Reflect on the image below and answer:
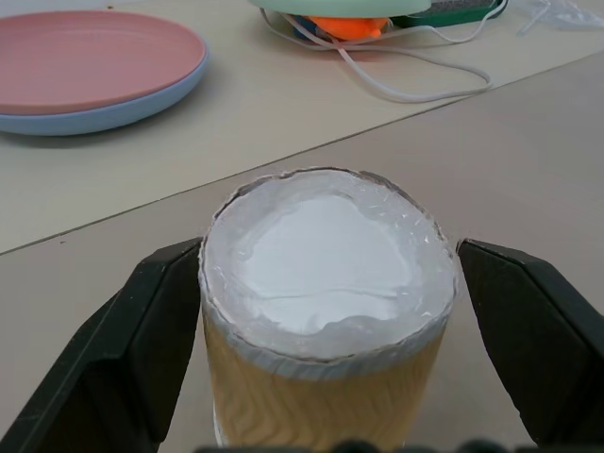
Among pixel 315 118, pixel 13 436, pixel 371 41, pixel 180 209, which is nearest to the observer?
pixel 13 436

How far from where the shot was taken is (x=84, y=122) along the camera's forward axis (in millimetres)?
227

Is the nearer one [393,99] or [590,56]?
[393,99]

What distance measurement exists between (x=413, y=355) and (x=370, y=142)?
20.6 cm

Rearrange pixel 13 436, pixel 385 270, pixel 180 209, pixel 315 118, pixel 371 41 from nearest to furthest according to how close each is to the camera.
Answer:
pixel 13 436, pixel 385 270, pixel 180 209, pixel 315 118, pixel 371 41

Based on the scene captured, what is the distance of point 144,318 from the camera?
64 millimetres

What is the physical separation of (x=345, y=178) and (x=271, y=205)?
0.02m

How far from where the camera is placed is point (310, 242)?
3.09 inches

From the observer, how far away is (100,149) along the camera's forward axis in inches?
9.33

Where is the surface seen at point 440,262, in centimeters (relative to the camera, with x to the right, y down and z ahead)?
(2.8, 0.7, 7.5)

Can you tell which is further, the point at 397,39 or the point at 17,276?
the point at 397,39

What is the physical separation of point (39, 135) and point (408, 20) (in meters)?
0.38

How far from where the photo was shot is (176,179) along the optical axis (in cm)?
21.8

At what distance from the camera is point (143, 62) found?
30.8cm

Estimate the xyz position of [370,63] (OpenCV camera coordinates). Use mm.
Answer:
(65, -158, 353)

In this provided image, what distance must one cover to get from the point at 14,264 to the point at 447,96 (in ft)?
1.04

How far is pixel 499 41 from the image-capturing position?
0.41 meters

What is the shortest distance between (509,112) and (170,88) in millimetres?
258

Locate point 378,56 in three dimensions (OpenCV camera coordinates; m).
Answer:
(0.077, -0.172, 0.369)

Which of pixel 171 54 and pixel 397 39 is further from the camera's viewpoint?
pixel 397 39

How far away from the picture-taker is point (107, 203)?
0.660 feet

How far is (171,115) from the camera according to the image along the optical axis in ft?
0.89
